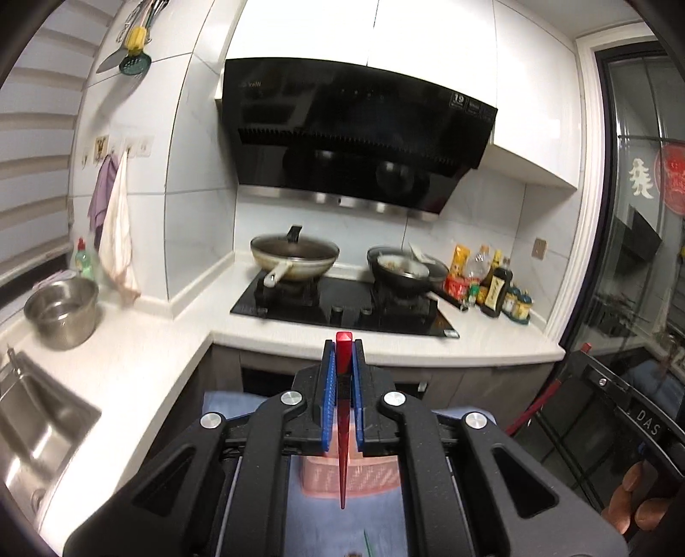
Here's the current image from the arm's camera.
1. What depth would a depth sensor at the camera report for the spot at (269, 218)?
It's about 1.139 m away.
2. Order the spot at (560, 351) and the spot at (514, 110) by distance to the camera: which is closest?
The spot at (514, 110) is nearer the lens.
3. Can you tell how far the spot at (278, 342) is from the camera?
It's about 0.670 m away.
